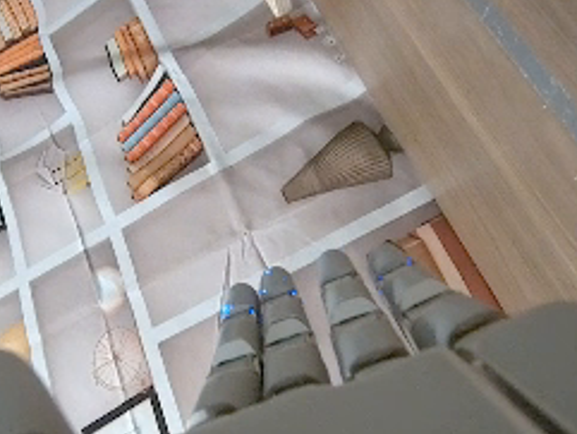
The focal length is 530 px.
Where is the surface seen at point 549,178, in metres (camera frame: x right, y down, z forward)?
(0.155, -0.020, 0.352)

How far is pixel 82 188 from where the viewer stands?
69.1 cm

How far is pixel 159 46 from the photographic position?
0.744 metres

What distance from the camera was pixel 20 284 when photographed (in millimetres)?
655

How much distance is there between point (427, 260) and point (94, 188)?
423mm

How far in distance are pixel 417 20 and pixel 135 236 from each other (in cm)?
39.0

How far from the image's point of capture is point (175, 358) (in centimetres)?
57.0

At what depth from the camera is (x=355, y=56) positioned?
24.81 inches

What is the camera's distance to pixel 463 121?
433 mm

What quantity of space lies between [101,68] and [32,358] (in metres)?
0.395

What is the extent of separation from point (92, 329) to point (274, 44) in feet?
1.307

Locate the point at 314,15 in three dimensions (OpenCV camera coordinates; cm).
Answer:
(2.7, -23.0, 70.1)

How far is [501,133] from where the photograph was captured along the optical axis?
38.7 cm

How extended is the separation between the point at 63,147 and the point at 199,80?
0.707 ft

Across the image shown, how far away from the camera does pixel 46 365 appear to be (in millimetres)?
599

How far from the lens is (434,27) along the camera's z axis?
1.343 ft

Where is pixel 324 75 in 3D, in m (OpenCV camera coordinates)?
(0.037, -0.153, 0.666)
